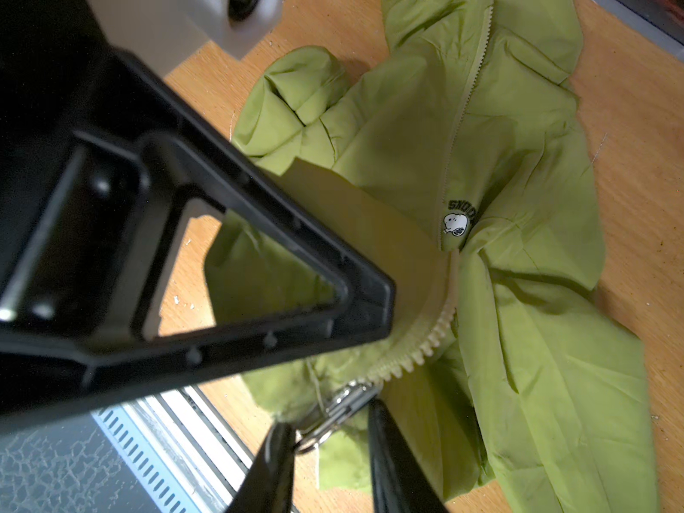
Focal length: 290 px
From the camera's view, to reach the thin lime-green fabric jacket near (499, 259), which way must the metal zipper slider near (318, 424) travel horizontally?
Right.

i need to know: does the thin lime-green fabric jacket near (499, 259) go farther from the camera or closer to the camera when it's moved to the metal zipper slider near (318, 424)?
Closer.

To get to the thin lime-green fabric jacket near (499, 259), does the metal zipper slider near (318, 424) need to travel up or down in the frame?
Up.

